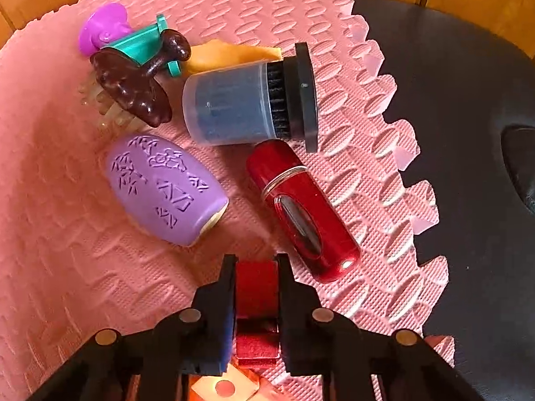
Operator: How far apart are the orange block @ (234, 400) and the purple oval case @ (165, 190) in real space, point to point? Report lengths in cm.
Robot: about 9.4cm
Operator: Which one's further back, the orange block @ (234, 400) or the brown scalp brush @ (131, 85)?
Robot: the brown scalp brush
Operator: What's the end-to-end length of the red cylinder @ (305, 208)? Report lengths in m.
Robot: about 0.072m
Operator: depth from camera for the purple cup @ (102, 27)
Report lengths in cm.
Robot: about 17.6cm
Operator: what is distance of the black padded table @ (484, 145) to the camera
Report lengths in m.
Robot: about 0.164m
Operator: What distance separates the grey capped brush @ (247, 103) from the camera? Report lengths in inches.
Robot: about 4.7in
